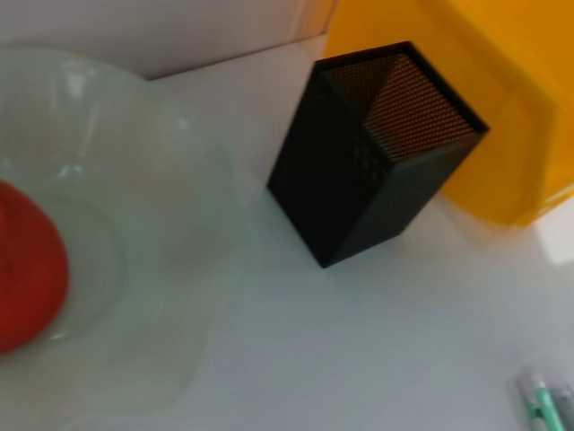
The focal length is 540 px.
Can you tell if the fruit plate at pixel (193, 252) is more than 17 centimeters away from the camera? (Y/N)
Y.

Tell which is farther away: the point at (164, 355) or the point at (273, 119). Use a full sentence.
Of the point at (164, 355) and the point at (273, 119), the more distant from the viewpoint is the point at (273, 119).

How far off is the point at (312, 204) from whoever took this picture, in cm? Use a full sentence.
The distance from the camera to the point at (312, 204) is 32.1 centimeters.

